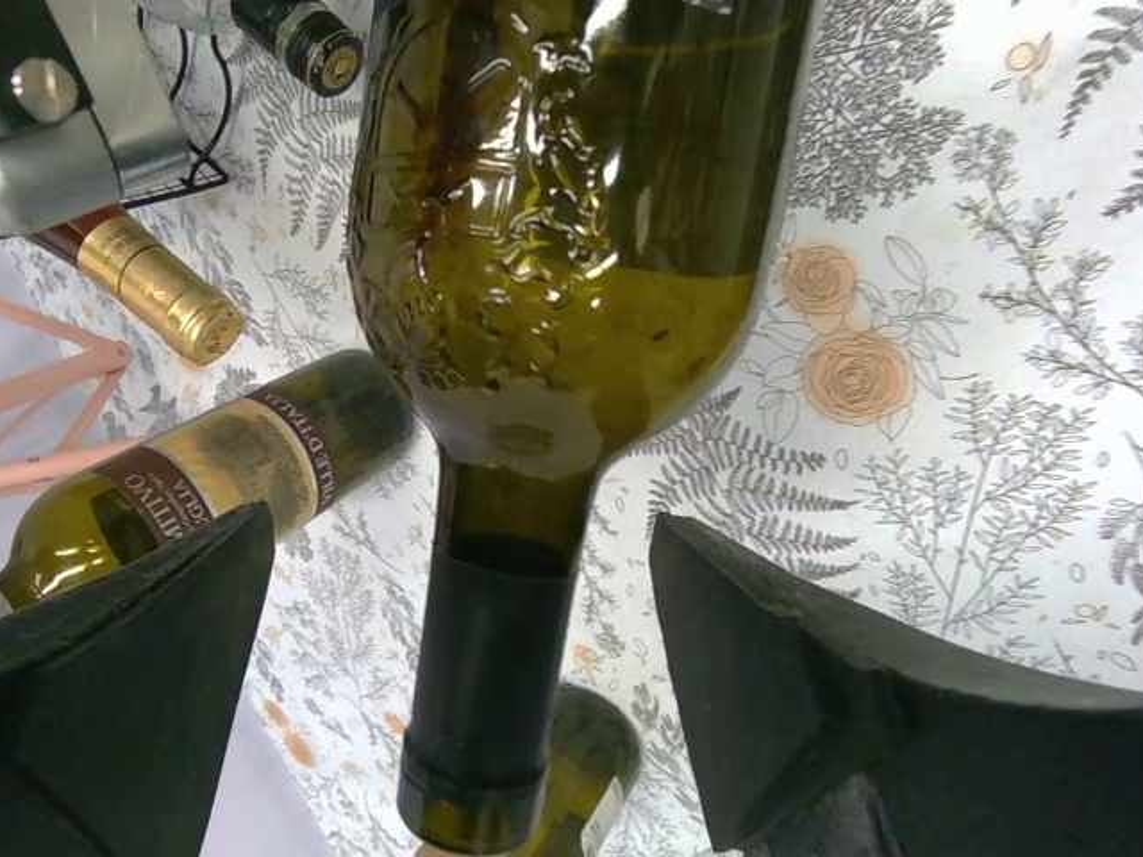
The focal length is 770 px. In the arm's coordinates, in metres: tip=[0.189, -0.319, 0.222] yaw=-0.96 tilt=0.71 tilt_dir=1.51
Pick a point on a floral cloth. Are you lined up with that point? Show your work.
Floral cloth: pixel (954, 436)
Where the gripper would land if it went straight down: (460, 533)
Offset right in the picture ≈ 0.079 m
Offset up in the picture ≈ -0.043 m (measured in the arm's xy plane; from this camera angle, the point appears above the landing spot)
Picture right, in the arm's axes = (cos(yaw), sin(yaw)) = (cos(-0.96), sin(-0.96)) = (0.574, -0.819)
Picture up, in the arm's axes = (-sin(yaw), cos(yaw)) = (0.819, 0.574)
Move = offset right × picture right + offset up × picture up = 0.079 × (0.574, -0.819) + (-0.043) × (0.819, 0.574) = (0.010, -0.089) m
Target = tip + move = (0.189, -0.319) + (0.010, -0.089) = (0.199, -0.408) m
Distance to move = √(0.010² + (-0.089)²) = 0.090 m
Lined up (within 0.02 m)? 0.090 ≥ 0.02, so no
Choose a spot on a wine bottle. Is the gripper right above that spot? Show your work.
Wine bottle: pixel (597, 745)
Where the gripper would land if it went straight down: (460, 533)
Offset right in the picture ≈ -0.041 m (measured in the arm's xy plane; from this camera angle, the point appears right of the landing spot)
Offset up in the picture ≈ -0.258 m
Picture right, in the arm's axes = (cos(yaw), sin(yaw)) = (cos(-0.96), sin(-0.96)) = (0.574, -0.819)
Picture up, in the arm's axes = (-sin(yaw), cos(yaw)) = (0.819, 0.574)
Move = offset right × picture right + offset up × picture up = -0.041 × (0.574, -0.819) + (-0.258) × (0.819, 0.574) = (-0.235, -0.115) m
Target = tip + move = (0.189, -0.319) + (-0.235, -0.115) = (-0.046, -0.434) m
Distance to move = √((-0.235)² + (-0.115)²) = 0.262 m
Lined up (within 0.02 m)? 0.262 ≥ 0.02, so no
